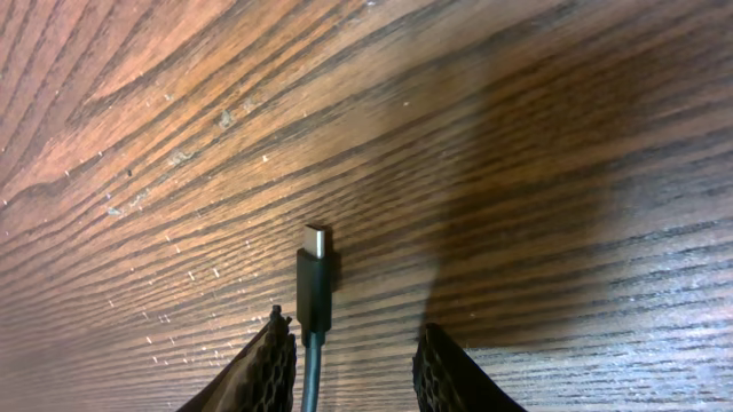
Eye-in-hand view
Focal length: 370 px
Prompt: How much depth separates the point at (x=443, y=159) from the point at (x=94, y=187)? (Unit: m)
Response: 0.051 m

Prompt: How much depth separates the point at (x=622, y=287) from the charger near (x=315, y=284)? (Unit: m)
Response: 0.026 m

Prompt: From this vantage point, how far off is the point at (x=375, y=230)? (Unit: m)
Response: 0.093 m

